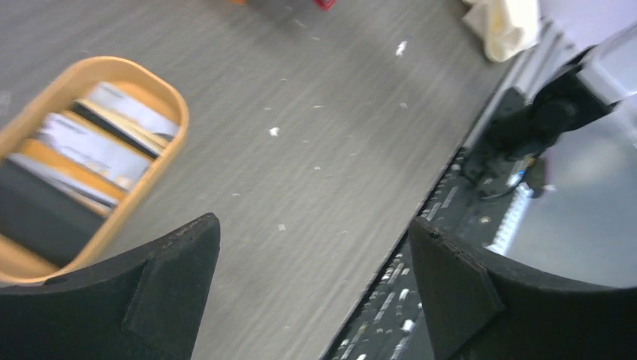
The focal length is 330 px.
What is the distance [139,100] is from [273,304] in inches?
9.28

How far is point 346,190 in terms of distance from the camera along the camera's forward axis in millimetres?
374

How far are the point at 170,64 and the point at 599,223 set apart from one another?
66.0cm

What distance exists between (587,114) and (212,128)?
1.315ft

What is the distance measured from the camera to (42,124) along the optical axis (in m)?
0.262

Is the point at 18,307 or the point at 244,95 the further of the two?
the point at 244,95

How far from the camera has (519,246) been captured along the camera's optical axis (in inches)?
17.46

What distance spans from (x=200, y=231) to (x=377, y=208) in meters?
0.283

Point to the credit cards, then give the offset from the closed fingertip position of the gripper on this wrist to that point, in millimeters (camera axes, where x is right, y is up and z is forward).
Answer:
(97, 146), offset (-184, 48, 121)

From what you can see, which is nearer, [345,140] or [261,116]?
[261,116]

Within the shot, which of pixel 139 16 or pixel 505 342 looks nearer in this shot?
pixel 505 342

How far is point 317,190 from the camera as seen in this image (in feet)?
1.188

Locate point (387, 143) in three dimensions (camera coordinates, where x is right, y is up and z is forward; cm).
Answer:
(8.7, 4.9, 40.9)

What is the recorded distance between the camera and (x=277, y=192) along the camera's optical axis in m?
0.345

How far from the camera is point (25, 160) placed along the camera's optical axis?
253 mm

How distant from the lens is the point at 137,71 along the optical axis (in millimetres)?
287

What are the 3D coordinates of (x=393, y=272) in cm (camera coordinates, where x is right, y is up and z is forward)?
(8.7, -10.4, 37.1)

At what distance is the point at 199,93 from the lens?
34.0 cm

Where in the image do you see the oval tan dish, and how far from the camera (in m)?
[176,112], 0.308 m
